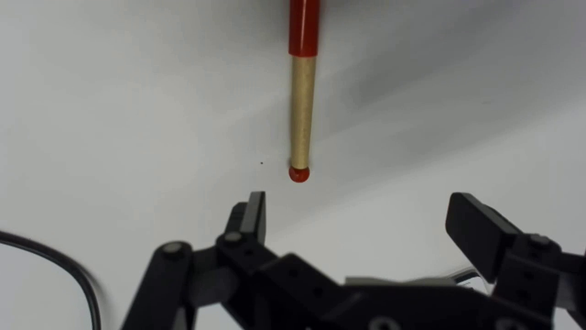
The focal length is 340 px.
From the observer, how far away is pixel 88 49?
0.618 ft

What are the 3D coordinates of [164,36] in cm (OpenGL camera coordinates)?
(-7.2, 7.2, -18.8)

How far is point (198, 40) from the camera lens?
0.19 m

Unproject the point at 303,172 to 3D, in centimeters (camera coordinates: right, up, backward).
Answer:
(0.7, -0.5, -23.1)

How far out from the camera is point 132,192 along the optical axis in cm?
23.5

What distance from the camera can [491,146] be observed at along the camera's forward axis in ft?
0.78

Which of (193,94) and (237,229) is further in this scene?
(193,94)

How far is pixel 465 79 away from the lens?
0.698 feet

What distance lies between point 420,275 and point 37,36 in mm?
320

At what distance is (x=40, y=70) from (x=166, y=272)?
16.7 centimetres

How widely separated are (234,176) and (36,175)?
130 mm

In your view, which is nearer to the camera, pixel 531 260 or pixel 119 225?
pixel 531 260

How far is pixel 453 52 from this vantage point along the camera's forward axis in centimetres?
20.4

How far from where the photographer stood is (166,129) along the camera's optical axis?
0.21 meters

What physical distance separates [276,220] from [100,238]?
132 mm

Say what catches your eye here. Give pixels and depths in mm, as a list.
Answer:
- pen (301,109): 205 mm

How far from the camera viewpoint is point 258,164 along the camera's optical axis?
0.23 m

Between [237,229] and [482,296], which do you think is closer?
[482,296]
